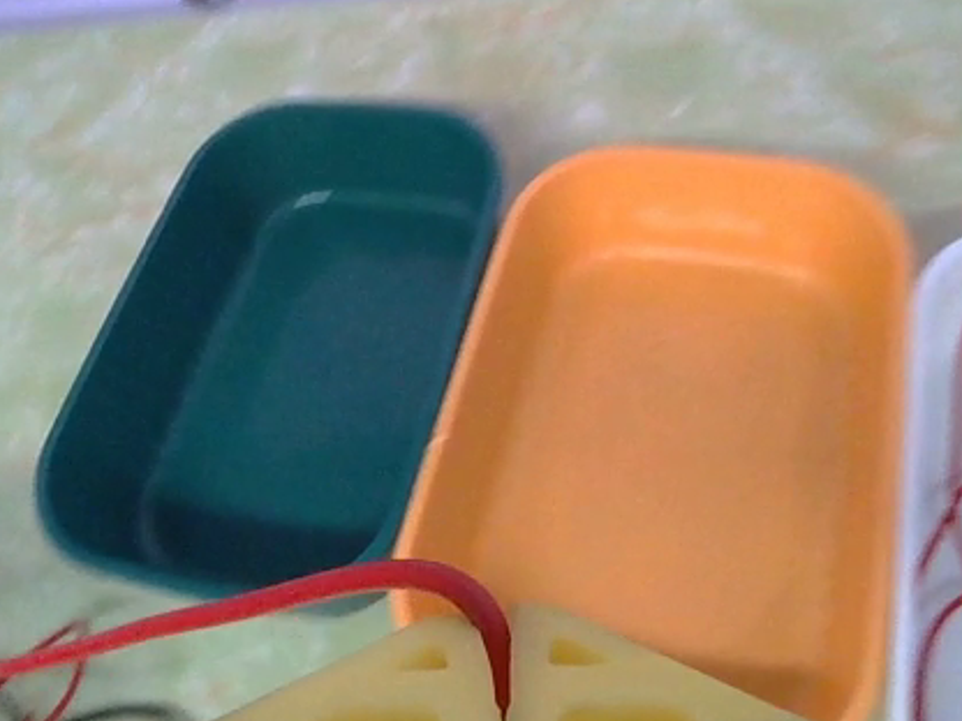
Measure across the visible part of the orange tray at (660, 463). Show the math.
True size ≈ 16.5 cm
Opposite edges: (469, 331), (895, 470)
Apparent size = √((895 - 469)² + (470 - 331)²) = 448 px
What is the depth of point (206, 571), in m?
0.40
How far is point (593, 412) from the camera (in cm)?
40.3
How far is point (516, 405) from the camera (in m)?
0.41
